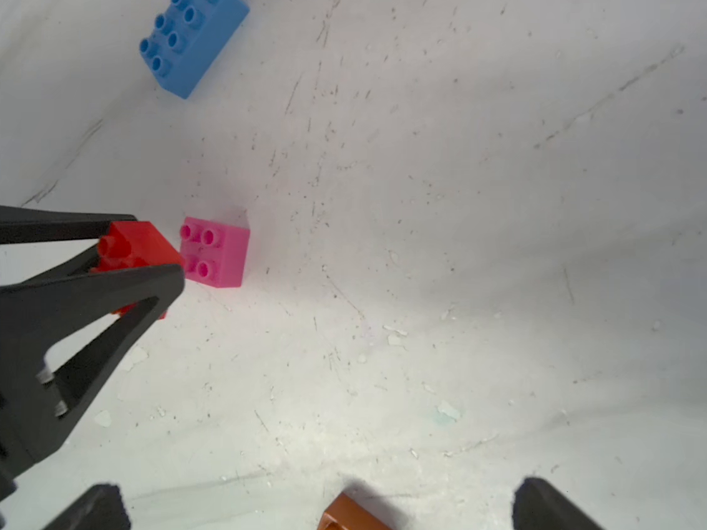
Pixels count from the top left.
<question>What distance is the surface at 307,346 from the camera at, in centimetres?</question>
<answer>around 21.8 centimetres</answer>
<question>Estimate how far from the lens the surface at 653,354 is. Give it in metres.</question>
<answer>around 0.165 metres</answer>
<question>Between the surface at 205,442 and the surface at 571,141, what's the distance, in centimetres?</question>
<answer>around 23.5 centimetres</answer>
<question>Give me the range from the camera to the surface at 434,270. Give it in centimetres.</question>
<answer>around 19.5 centimetres</answer>
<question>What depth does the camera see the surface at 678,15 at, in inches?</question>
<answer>around 6.6 inches</answer>
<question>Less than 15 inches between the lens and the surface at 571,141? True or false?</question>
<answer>true</answer>
